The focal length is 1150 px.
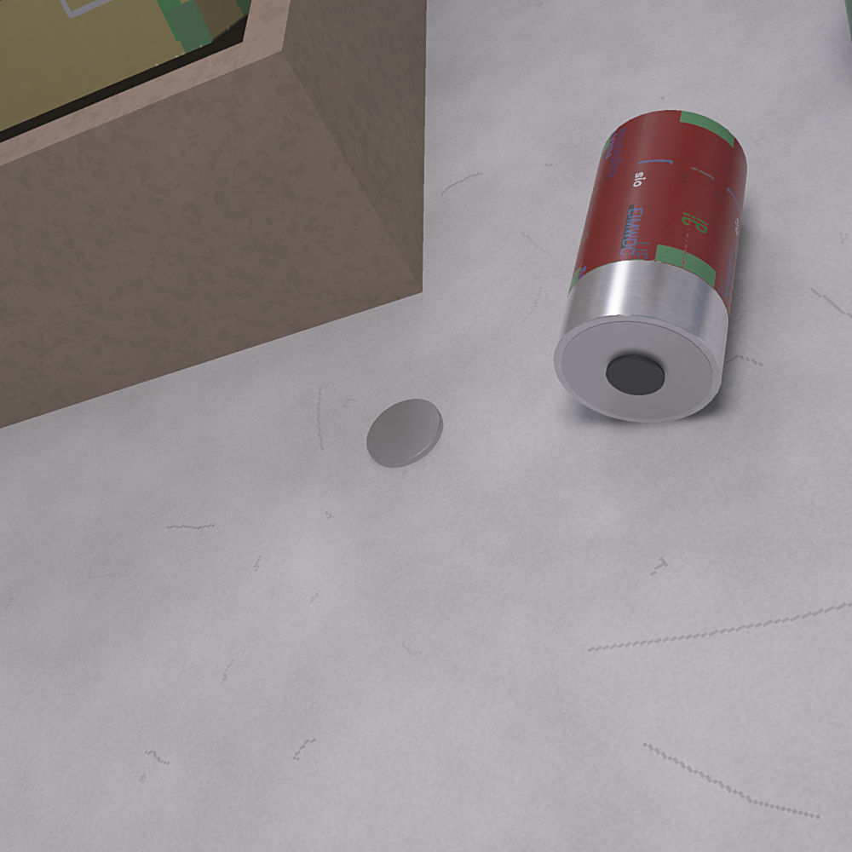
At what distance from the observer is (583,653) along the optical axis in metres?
0.21

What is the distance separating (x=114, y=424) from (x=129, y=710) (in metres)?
0.09

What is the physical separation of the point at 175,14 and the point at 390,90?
0.09 m

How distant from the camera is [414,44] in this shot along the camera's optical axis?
0.36 meters

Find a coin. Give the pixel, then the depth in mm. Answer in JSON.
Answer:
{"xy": [405, 433], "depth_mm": 265}

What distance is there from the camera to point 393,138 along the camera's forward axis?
1.019 feet

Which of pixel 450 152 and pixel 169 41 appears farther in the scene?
pixel 169 41

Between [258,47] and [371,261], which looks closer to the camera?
[258,47]

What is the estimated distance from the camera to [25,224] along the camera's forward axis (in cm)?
28.2

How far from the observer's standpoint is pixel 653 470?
0.23 m

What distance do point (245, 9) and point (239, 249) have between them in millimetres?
154

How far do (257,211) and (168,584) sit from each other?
0.301ft

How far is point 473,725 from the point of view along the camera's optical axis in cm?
21.2

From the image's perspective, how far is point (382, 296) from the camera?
0.981 feet

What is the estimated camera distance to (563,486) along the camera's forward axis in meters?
0.24

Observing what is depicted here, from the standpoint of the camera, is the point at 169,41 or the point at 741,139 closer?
the point at 741,139

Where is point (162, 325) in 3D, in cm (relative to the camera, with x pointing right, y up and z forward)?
(-7.0, 2.7, 30.7)

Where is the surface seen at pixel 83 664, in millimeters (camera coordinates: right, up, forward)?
(-78, -55, 263)
